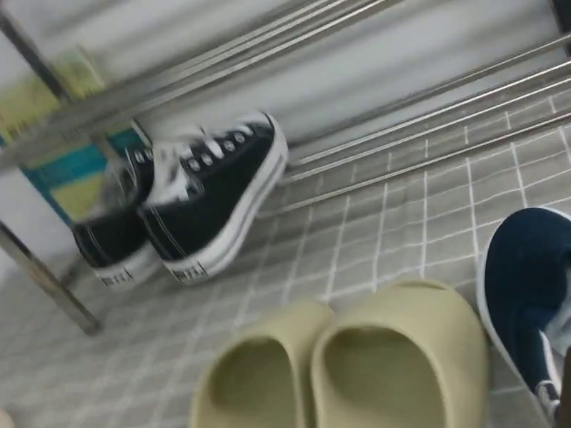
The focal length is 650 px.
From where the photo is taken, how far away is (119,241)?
0.642m

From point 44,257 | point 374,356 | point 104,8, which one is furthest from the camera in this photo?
point 44,257

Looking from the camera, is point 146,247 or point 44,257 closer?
point 146,247

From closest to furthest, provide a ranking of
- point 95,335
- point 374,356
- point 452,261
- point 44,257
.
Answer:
point 374,356, point 452,261, point 95,335, point 44,257

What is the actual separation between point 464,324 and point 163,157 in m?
0.373

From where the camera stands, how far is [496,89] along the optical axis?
71.4 centimetres

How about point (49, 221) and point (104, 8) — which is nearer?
point (104, 8)

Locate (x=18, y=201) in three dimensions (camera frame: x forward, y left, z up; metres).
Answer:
(1.048, 0.413, 0.018)

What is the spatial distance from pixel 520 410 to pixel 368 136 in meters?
0.477

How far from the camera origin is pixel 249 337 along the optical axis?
453mm

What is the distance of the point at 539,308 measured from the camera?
0.359 meters

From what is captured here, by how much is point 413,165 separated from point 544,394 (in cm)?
39.8

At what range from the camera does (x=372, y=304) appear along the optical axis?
0.426 metres

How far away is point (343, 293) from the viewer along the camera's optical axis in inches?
23.03

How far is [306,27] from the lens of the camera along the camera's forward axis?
0.588 meters

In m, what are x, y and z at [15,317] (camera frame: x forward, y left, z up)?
(0.931, 0.374, -0.145)

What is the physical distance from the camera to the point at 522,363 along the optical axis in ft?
1.142

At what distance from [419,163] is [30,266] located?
43.7 cm

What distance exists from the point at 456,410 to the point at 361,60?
0.539 meters

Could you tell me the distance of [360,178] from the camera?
0.744m

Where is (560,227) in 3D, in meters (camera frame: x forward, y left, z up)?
(0.385, -0.168, -0.008)

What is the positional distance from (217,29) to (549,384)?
0.636 metres
